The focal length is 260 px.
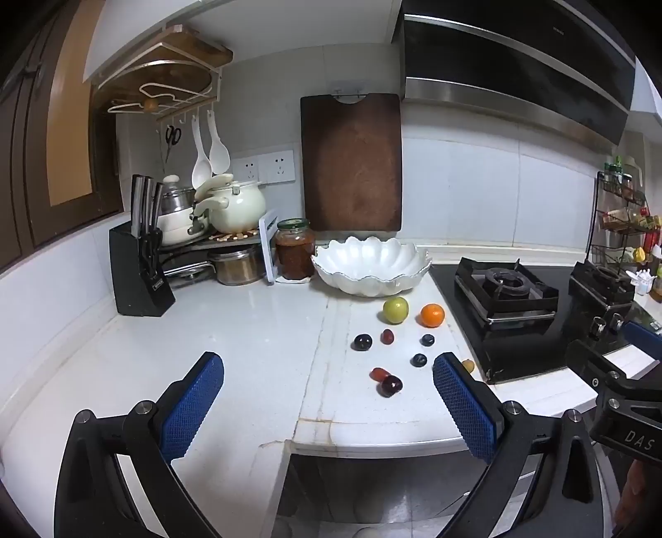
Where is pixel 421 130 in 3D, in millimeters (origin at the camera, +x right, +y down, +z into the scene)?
(258, -413, 578)

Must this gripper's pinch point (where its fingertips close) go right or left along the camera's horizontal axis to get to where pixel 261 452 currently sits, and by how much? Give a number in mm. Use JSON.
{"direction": "left", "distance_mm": 75}

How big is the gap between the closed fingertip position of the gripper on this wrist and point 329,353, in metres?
0.274

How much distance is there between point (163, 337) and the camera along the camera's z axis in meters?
0.438

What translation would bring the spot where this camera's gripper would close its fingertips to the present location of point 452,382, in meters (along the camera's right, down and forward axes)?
(0.050, 0.006, -0.043)

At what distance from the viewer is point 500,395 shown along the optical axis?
0.878 feet

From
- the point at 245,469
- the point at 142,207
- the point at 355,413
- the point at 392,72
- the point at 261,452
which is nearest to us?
the point at 245,469

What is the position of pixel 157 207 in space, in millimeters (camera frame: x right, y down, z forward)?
(-382, -166, 460)

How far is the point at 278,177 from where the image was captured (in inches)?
26.70

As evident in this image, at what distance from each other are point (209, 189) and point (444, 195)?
2.109 ft

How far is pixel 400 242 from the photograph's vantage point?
2.389 ft

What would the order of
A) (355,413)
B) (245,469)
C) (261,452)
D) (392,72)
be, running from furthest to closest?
(392,72) → (355,413) → (261,452) → (245,469)

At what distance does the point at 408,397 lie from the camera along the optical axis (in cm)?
29.8

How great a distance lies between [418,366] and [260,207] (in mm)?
525

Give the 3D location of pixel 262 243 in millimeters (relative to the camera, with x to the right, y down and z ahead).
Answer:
(-151, -87, 570)

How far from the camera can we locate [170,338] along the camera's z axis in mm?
436

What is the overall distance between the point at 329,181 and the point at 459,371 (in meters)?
0.639

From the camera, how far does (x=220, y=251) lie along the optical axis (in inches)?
23.61

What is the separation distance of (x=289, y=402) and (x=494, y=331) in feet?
1.212

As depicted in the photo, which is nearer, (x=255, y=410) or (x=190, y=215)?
(x=255, y=410)

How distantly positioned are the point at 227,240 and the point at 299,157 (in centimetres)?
30.7

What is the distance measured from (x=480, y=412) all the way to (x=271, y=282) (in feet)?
2.014

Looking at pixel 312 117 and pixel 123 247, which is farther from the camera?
pixel 312 117

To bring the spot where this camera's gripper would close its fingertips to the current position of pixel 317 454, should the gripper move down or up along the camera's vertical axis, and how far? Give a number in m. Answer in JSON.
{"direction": "down", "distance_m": 0.170}

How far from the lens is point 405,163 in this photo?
62.7cm

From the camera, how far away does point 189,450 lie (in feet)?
0.733

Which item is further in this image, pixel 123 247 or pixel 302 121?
pixel 302 121
